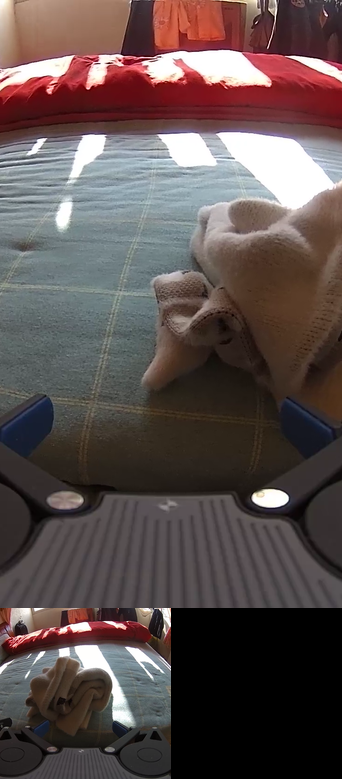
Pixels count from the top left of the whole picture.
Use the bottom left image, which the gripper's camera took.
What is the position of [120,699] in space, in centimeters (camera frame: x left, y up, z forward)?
(-13.8, -2.3, 36.3)

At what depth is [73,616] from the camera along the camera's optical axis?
4.683ft

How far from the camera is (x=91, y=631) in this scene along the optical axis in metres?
0.785

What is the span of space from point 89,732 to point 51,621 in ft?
8.733

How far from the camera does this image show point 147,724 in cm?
29.0

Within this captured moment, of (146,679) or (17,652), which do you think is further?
(17,652)

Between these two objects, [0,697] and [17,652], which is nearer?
[0,697]

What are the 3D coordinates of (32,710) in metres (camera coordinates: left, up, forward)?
(0.193, -0.061, 0.318)

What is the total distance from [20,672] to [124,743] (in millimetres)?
729

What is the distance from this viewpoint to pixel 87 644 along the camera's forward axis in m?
0.767

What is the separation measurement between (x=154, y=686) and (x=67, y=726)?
1.451 feet

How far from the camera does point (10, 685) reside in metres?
0.485

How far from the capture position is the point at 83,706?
0.929 feet

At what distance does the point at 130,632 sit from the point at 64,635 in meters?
0.645

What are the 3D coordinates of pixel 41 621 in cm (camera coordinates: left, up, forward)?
(112.1, 190.5, 186.3)

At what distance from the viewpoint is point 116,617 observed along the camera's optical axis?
139.5cm

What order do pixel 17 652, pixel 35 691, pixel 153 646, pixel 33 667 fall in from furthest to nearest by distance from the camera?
pixel 153 646 → pixel 17 652 → pixel 33 667 → pixel 35 691

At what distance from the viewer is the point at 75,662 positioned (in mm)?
263

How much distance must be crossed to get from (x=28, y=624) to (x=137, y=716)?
2699 millimetres

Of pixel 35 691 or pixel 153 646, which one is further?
pixel 153 646

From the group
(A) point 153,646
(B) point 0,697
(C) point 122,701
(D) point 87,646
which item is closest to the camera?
(C) point 122,701

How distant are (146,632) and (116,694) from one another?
36.11 inches

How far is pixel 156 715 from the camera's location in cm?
30.7
